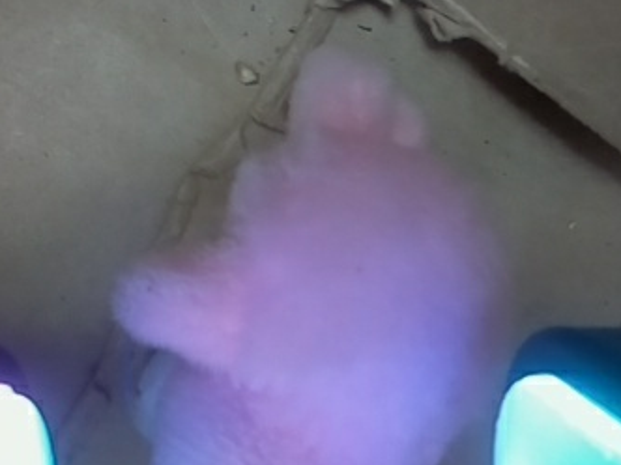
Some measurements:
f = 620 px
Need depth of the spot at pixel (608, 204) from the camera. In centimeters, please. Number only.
11.6
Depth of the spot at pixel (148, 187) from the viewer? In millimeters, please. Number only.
95
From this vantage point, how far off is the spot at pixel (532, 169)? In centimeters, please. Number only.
11.2
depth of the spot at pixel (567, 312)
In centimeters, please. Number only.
11.6
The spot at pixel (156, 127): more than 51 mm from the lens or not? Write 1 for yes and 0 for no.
1
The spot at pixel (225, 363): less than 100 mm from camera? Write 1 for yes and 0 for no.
1
